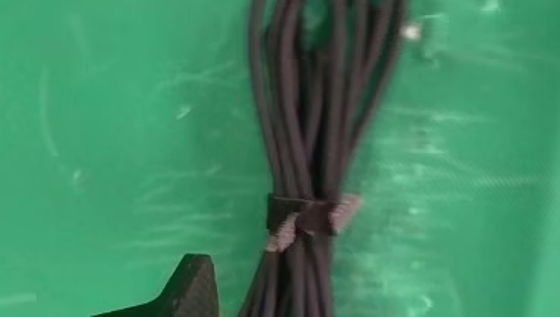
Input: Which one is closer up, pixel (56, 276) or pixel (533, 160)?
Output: pixel (533, 160)
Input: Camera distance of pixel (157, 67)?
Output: approximately 0.263 meters
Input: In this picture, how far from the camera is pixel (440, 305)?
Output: approximately 0.242 meters
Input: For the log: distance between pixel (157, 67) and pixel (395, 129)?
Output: approximately 0.092 meters
